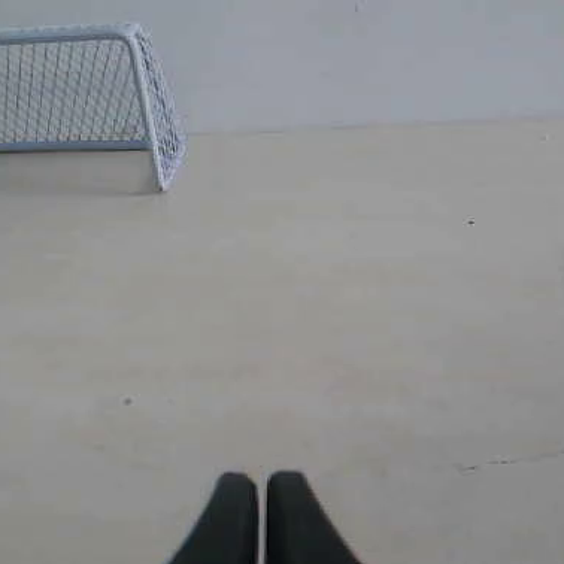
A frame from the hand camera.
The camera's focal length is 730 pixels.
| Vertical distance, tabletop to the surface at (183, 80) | 56 mm |
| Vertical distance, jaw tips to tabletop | 161 mm |
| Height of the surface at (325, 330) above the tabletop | 0 mm |
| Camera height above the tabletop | 257 mm |
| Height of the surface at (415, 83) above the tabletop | 42 mm |
